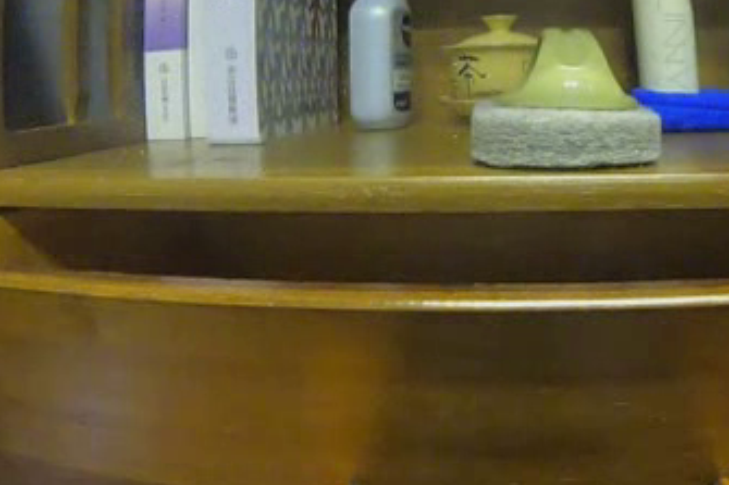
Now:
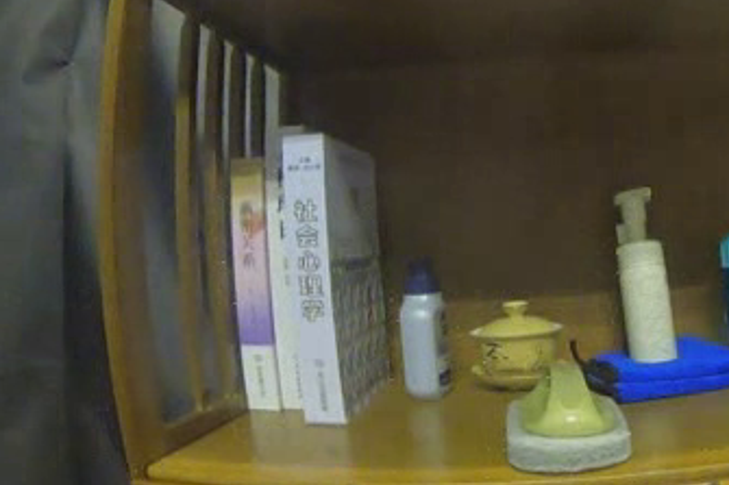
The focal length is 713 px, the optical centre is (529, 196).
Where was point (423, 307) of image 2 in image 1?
[380, 4]
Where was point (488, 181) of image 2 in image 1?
out of view
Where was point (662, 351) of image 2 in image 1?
[682, 84]
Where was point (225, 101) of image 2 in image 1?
out of view
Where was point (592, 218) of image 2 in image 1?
out of view
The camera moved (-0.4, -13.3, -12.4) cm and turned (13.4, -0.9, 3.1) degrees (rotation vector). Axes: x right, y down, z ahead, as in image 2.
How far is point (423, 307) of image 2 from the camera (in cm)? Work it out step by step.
In image 1: (380, 4)
Lens distortion: too large to triangulate
Estimated depth ~ 57.9 cm
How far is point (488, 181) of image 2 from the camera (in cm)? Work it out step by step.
In image 1: out of view, so can't triangulate
Estimated depth ~ 72.8 cm
